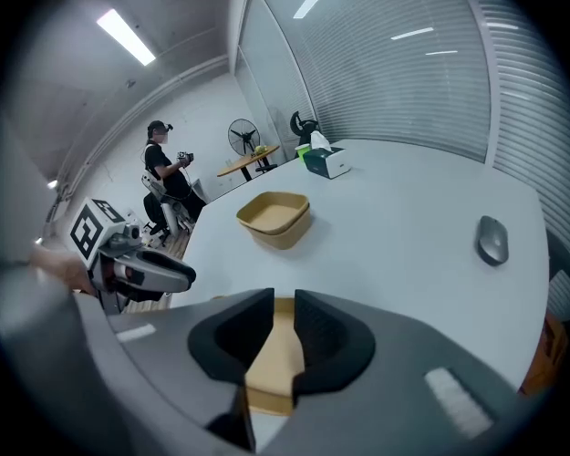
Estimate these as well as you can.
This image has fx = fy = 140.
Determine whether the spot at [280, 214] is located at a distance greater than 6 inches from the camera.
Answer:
Yes.
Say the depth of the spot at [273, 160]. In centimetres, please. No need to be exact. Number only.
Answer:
275
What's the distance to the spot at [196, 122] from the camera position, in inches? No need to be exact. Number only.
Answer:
86
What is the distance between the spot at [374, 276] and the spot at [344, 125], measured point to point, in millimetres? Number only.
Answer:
972
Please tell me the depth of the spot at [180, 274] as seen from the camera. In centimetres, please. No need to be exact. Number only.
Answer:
16
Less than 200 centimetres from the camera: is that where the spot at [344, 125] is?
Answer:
Yes.
